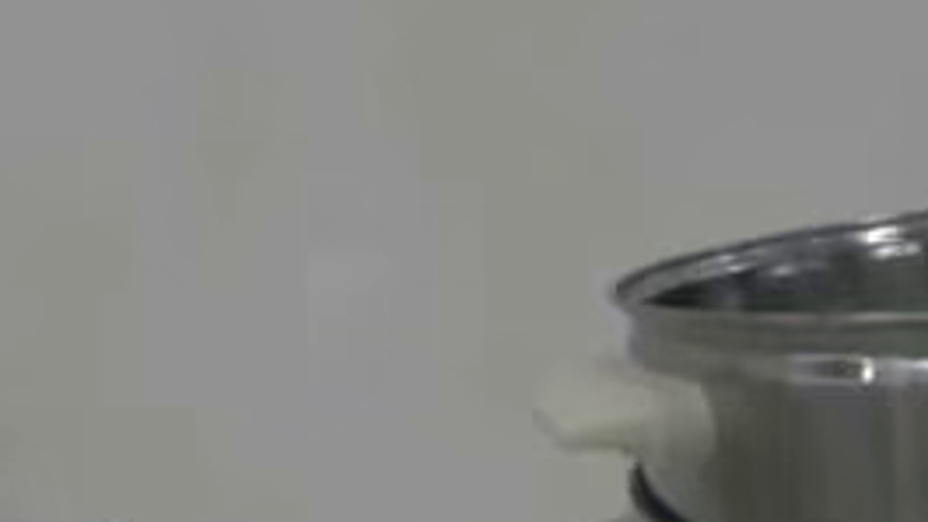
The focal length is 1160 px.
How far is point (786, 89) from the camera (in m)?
0.670
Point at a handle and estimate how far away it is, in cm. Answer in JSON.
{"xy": [632, 411], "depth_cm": 35.4}
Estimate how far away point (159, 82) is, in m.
0.687
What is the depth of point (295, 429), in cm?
70.0
